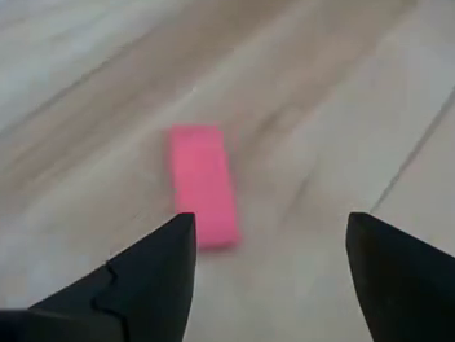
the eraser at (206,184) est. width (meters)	0.022
